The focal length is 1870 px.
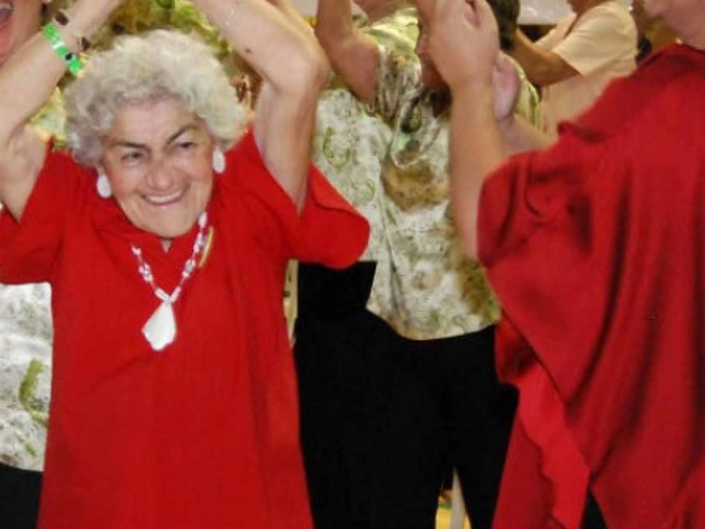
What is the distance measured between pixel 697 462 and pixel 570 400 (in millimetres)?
176

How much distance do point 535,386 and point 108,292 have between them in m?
0.61

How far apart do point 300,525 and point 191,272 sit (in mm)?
397

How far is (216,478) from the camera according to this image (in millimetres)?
2600

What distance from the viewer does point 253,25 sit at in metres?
2.75

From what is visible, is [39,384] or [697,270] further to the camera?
[39,384]

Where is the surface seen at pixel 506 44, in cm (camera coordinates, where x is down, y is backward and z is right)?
(-50, -425, 34)

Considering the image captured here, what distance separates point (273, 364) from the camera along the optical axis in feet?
8.89

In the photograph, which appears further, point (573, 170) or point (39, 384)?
point (39, 384)

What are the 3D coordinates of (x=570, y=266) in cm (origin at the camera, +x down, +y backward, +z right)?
(0, -246, 28)

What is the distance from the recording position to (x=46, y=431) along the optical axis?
2893 millimetres

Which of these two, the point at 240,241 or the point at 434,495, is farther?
the point at 434,495

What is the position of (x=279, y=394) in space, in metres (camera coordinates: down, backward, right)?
(0.19, -2.70, -0.10)

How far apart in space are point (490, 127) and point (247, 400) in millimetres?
521

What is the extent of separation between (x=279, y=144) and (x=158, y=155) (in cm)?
20

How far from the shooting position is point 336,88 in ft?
14.4

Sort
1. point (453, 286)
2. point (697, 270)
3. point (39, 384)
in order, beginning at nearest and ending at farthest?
1. point (697, 270)
2. point (39, 384)
3. point (453, 286)

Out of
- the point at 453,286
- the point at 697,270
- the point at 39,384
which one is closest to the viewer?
the point at 697,270

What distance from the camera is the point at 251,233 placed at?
2.72 metres

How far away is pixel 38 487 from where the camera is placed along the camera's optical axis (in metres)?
2.93

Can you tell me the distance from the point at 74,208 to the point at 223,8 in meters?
0.37

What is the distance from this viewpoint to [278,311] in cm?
275

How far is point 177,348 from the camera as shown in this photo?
2606 mm
